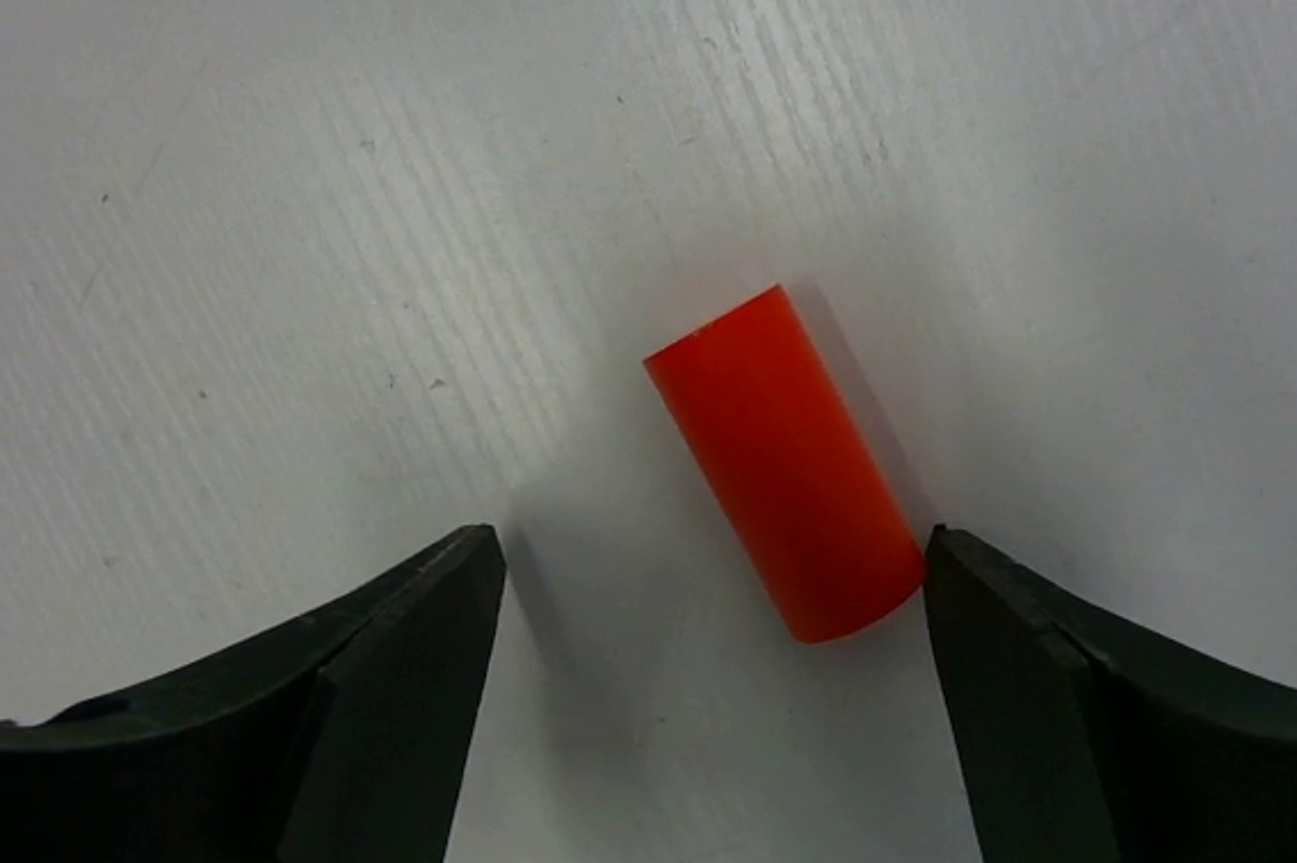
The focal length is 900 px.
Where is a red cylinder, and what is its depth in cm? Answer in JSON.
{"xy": [752, 400], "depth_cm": 12.6}
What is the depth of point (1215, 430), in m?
0.142
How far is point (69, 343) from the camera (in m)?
0.159
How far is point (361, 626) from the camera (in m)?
0.098
